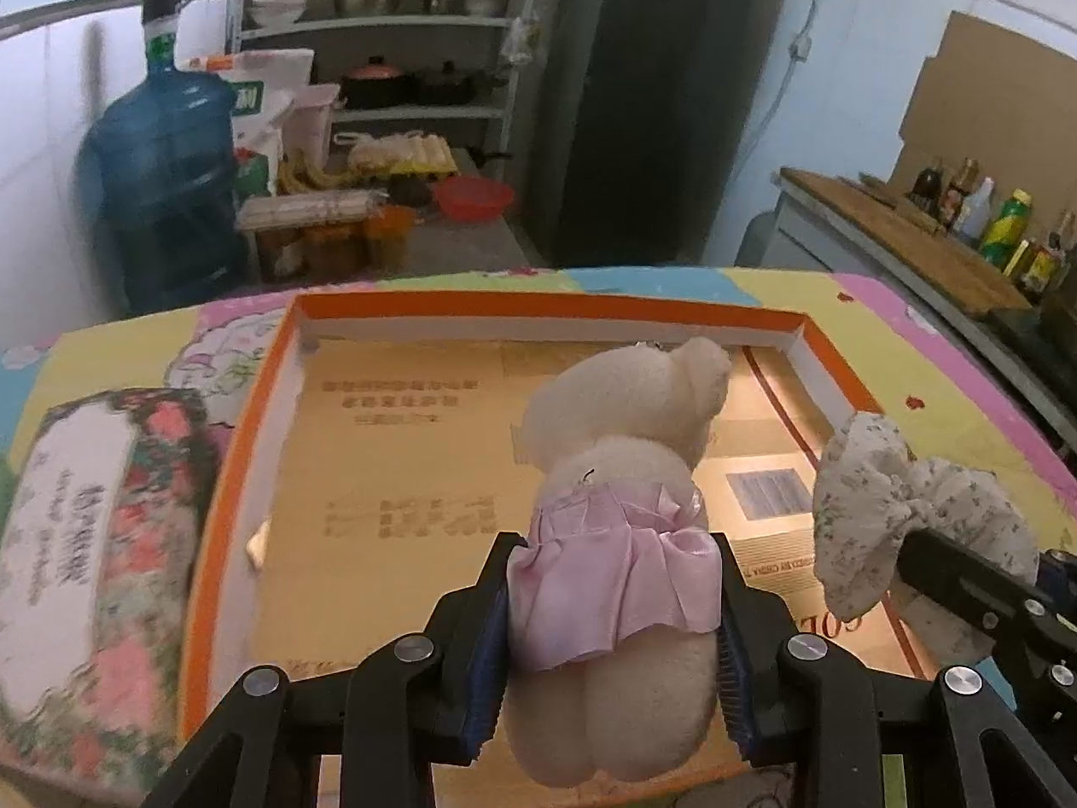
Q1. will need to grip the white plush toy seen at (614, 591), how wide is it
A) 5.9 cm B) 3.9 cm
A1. B

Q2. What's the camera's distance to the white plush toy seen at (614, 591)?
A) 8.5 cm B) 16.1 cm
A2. A

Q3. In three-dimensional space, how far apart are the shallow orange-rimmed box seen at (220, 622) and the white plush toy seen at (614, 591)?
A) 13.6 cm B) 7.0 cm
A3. A

